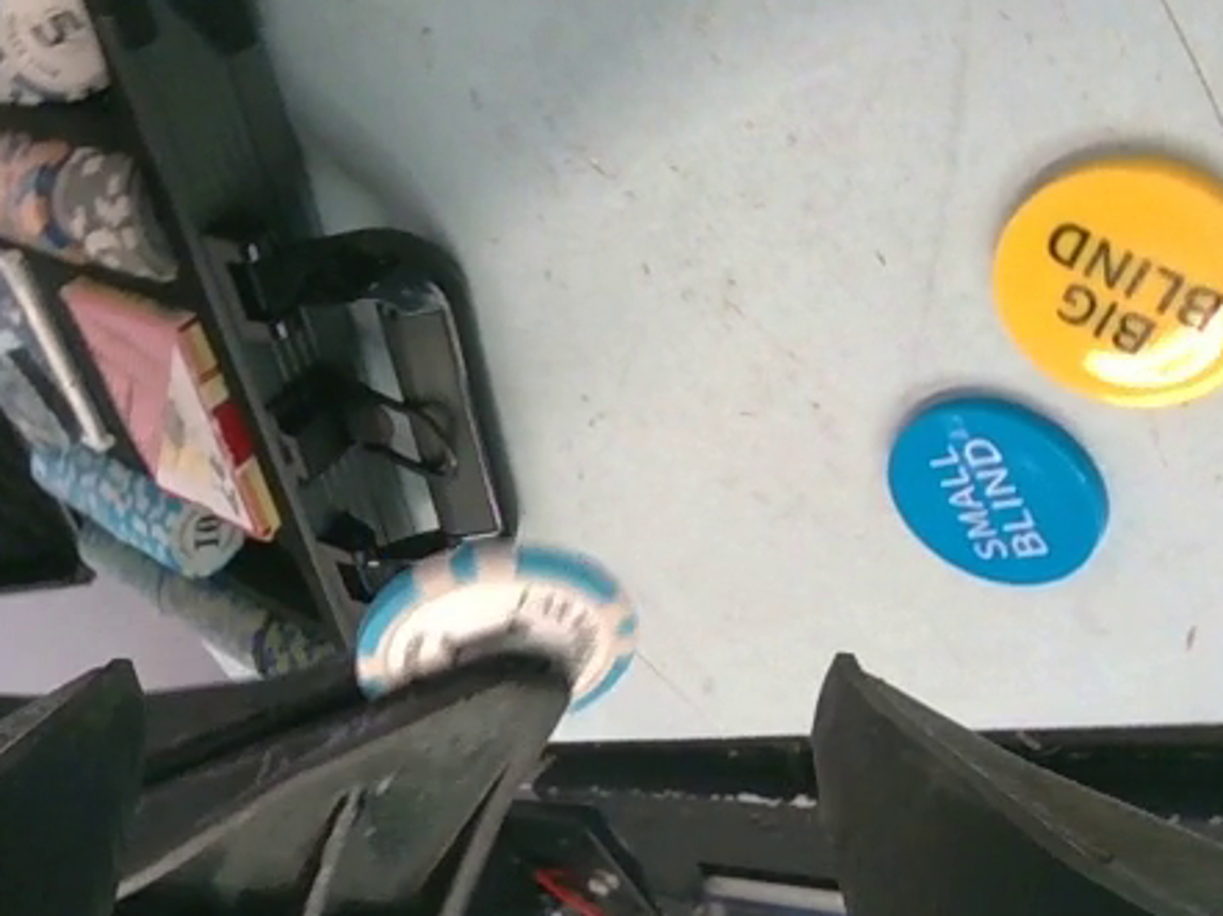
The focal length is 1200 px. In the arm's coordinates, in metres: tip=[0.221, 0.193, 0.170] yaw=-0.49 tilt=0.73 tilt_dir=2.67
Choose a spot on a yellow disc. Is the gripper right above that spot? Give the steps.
Yellow disc: pixel (1135, 261)
Where the gripper would land: (1042, 158)
Offset right in the picture ≈ 0.024 m
Offset up in the picture ≈ -0.009 m
Picture right, in the arm's axes = (cos(yaw), sin(yaw)) = (cos(-0.49), sin(-0.49)) = (0.882, -0.471)
Picture up, in the arm's axes = (-sin(yaw), cos(yaw)) = (0.471, 0.882)
Move = offset right × picture right + offset up × picture up = 0.024 × (0.882, -0.471) + (-0.009) × (0.471, 0.882) = (0.017, -0.019) m
Target = tip + move = (0.221, 0.193) + (0.017, -0.019) = (0.238, 0.174) m
Distance to move = √(0.017² + (-0.019)²) = 0.025 m
Lined up (within 0.02 m)? 0.025 ≥ 0.02, so no
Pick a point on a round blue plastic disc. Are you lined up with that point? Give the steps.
Round blue plastic disc: pixel (994, 482)
Where the gripper would land: (1042, 158)
Offset right in the picture ≈ 0.018 m (as if seen from straight overhead; perspective puts the point's pixel left of the landing spot)
Offset up in the picture ≈ -0.073 m
Picture right, in the arm's axes = (cos(yaw), sin(yaw)) = (cos(-0.49), sin(-0.49)) = (0.882, -0.471)
Picture up, in the arm's axes = (-sin(yaw), cos(yaw)) = (0.471, 0.882)
Move = offset right × picture right + offset up × picture up = 0.018 × (0.882, -0.471) + (-0.073) × (0.471, 0.882) = (-0.019, -0.073) m
Target = tip + move = (0.221, 0.193) + (-0.019, -0.073) = (0.202, 0.120) m
Distance to move = √((-0.019)² + (-0.073)²) = 0.075 m
Lined up (within 0.02 m)? 0.075 ≥ 0.02, so no
